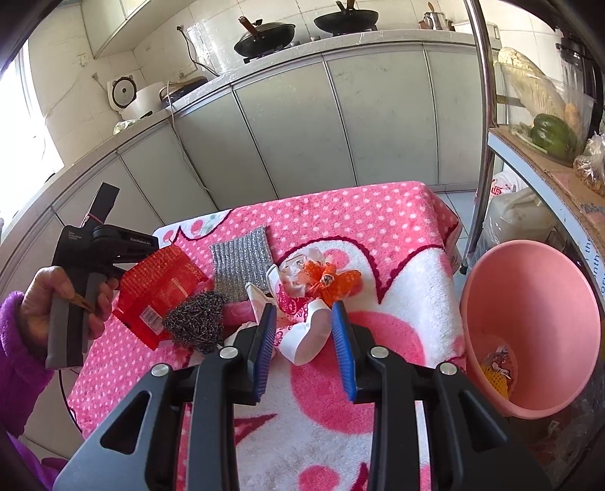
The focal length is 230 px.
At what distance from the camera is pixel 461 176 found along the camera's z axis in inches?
34.69

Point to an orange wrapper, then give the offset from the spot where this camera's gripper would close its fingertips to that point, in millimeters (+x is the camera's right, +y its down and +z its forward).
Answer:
(333, 281), offset (23, -8, 67)

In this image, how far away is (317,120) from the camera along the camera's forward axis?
83.7cm

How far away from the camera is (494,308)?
0.274 metres

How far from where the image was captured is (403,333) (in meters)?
0.169

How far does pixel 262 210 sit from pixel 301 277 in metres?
0.184

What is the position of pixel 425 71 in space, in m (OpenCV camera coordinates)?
(0.457, -0.674, 0.595)

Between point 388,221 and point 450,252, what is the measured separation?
123 mm

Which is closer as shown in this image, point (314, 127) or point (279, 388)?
point (279, 388)

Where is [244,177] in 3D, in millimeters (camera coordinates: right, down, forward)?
(-297, -353, 1080)

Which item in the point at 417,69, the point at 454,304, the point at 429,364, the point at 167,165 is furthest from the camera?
the point at 167,165

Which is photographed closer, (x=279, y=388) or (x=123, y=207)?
(x=279, y=388)

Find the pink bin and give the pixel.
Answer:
[529, 302]

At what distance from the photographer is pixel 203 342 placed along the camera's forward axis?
0.185 meters

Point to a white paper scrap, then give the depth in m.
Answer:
[314,336], 0.160 m

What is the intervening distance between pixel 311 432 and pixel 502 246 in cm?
29.4

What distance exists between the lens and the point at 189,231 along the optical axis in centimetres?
38.7

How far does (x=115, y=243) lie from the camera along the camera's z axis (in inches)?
7.15

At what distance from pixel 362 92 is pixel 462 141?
1.600 feet

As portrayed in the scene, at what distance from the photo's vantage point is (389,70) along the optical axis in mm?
631

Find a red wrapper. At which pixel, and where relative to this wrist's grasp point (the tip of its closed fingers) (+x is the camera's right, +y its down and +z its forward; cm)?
(159, 291), offset (-16.3, 1.1, 9.2)
